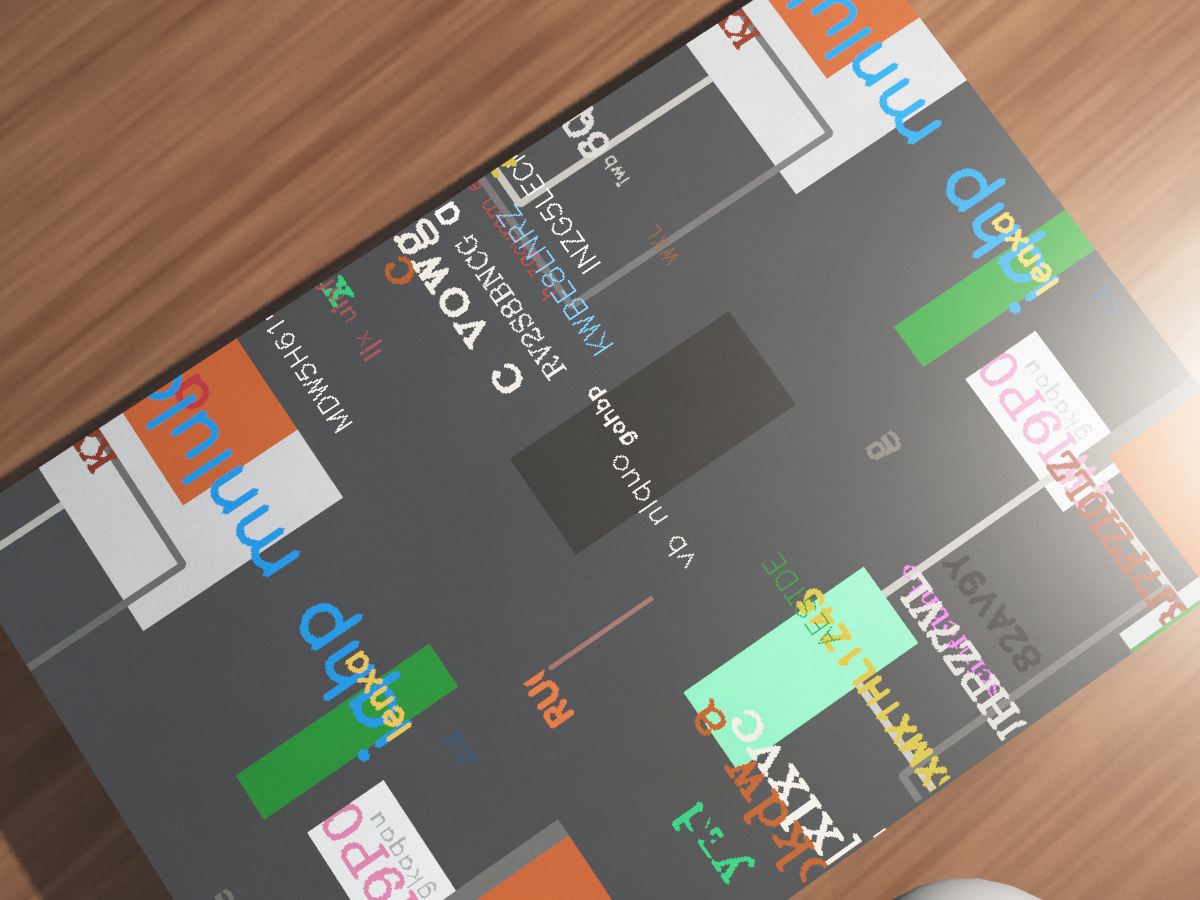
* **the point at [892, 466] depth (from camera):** 15 inches.
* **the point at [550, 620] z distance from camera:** 15 inches.
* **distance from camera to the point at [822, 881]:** 15 inches.
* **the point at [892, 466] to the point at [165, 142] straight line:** 7 inches.
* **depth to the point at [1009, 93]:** 17 inches.
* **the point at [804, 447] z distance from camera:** 15 inches.
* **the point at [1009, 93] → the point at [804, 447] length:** 4 inches.
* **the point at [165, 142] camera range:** 17 inches.
